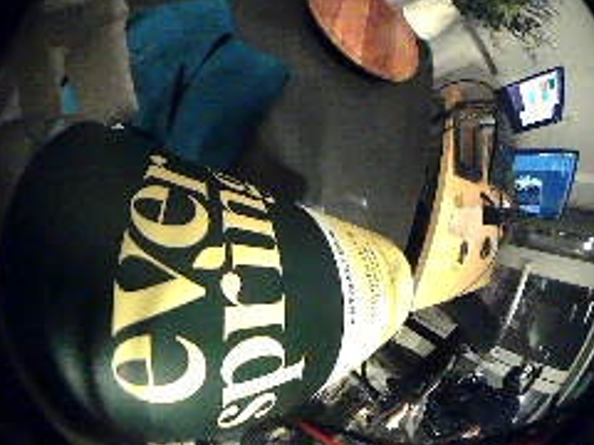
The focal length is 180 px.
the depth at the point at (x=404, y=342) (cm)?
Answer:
188.2 centimetres.
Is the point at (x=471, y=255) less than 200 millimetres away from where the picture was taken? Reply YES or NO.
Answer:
NO.
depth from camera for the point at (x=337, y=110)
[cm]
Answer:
24.5 centimetres.
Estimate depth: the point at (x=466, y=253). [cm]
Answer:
53.1 centimetres.
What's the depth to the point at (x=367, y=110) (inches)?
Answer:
10.3 inches.
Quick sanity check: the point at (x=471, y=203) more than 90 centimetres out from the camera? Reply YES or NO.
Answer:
NO.
